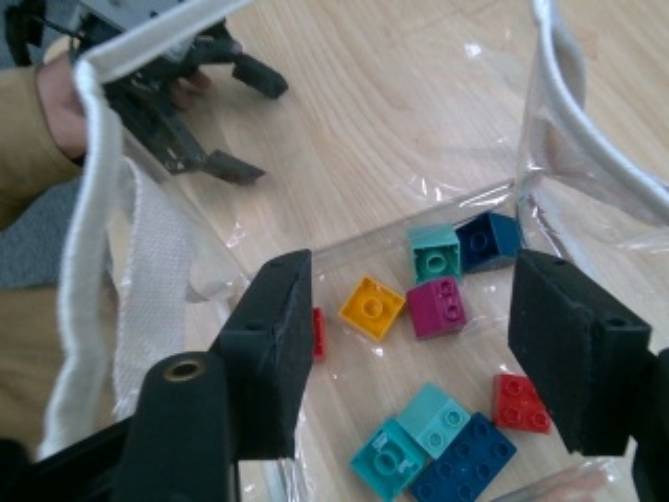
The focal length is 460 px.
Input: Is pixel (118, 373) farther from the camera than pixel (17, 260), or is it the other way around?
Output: Pixel (17, 260).
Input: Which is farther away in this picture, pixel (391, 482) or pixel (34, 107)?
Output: Pixel (34, 107).
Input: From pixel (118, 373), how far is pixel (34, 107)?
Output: 10 inches.
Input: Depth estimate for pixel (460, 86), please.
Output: 14 inches.
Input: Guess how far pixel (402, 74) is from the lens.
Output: 15 inches.
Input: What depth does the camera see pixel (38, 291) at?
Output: 16 inches.
